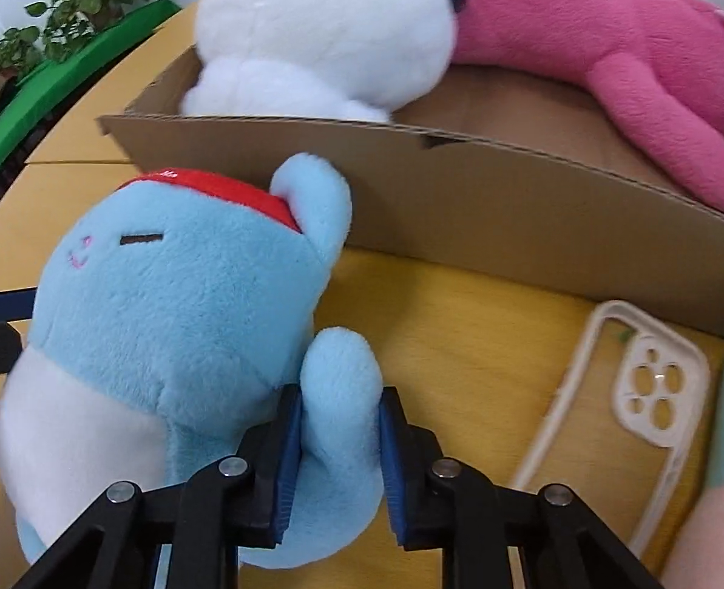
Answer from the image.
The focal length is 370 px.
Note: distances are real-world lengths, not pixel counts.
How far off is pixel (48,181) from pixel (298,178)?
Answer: approx. 396 mm
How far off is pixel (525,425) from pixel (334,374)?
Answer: approx. 93 mm
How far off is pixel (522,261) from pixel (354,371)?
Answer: approx. 96 mm
